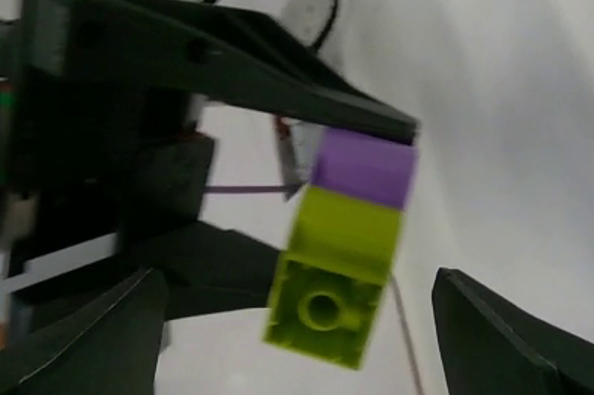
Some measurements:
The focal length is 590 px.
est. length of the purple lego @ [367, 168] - 3.0 cm
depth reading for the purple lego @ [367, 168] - 18.4 cm
